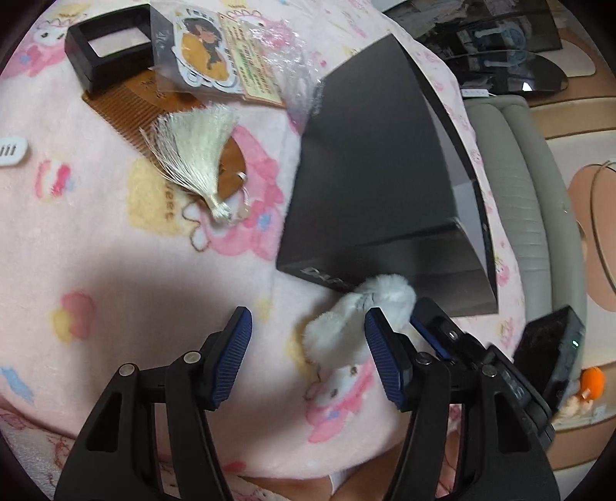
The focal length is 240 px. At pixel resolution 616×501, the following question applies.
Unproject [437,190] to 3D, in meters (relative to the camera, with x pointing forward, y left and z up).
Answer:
(0.080, -0.051, 0.024)

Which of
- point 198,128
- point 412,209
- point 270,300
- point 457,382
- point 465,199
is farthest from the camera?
point 465,199

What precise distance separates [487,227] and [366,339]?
307 mm

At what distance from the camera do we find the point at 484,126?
0.86m

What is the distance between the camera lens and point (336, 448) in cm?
14.3

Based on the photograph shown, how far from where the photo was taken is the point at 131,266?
0.09 meters

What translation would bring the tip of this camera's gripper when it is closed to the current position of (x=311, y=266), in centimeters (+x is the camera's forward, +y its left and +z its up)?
(0.1, -0.3, 2.7)

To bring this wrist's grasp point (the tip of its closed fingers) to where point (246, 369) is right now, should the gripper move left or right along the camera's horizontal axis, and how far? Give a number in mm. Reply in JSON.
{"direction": "left", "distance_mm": 33}

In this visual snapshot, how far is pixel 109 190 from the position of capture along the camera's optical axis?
0.274 ft

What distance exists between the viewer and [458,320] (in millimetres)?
359

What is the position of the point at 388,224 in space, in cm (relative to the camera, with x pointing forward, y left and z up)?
(9.3, -3.4, 1.1)

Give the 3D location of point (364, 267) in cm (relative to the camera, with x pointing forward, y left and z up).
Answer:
(12.3, -3.1, -0.8)

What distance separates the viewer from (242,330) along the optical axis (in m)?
0.10

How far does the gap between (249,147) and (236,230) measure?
58mm

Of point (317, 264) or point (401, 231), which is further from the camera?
point (317, 264)

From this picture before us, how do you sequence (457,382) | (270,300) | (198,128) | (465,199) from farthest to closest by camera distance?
(465,199), (270,300), (198,128), (457,382)

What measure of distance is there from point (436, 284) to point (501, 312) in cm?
54.4

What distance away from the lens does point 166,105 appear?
99 mm

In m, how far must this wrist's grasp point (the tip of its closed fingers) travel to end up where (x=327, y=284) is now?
0.04

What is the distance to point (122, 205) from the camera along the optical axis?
8.9 centimetres

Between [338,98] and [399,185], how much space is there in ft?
0.34

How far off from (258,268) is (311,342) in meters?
0.05

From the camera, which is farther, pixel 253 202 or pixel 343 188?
pixel 253 202

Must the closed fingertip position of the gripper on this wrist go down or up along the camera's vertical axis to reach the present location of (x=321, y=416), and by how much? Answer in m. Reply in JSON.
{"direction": "down", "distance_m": 0.082}

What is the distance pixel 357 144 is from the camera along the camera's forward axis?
120 millimetres

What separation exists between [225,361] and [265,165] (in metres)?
0.12

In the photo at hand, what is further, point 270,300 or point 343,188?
point 270,300
